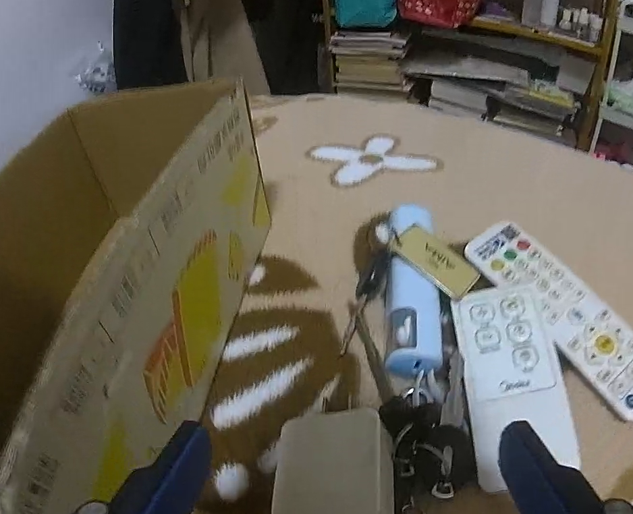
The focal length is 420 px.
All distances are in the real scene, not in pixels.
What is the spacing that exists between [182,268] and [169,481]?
4.31 inches

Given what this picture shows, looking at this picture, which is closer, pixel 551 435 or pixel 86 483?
pixel 86 483

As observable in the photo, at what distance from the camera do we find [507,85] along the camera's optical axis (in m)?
0.891

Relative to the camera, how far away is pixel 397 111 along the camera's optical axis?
1.429ft

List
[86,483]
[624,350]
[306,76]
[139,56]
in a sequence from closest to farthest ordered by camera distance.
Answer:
[86,483]
[624,350]
[139,56]
[306,76]

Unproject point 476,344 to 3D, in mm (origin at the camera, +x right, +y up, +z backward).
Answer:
(79, -42, -192)

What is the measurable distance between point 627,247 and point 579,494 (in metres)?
0.266

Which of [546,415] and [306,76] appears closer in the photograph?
[546,415]

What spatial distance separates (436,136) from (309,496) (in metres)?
0.337

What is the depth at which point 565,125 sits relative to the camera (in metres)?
0.890

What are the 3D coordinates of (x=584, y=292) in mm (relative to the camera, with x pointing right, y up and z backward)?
(149, -16, -199)

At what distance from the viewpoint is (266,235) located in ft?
0.927

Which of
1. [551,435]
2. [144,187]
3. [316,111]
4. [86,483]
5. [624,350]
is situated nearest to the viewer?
[86,483]

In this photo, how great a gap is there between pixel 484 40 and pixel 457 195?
79.4 centimetres

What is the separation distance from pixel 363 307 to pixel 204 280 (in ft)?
0.298

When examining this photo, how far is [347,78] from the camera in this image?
39.97 inches

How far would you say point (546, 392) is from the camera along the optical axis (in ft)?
0.534

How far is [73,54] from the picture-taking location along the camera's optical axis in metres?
0.891

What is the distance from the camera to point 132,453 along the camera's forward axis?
13.7 centimetres

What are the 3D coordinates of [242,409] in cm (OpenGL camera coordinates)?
(-3.8, -7.5, -19.7)

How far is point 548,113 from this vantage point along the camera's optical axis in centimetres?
88.0

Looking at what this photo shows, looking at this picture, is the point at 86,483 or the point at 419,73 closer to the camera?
the point at 86,483

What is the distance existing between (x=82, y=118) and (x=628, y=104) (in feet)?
3.347
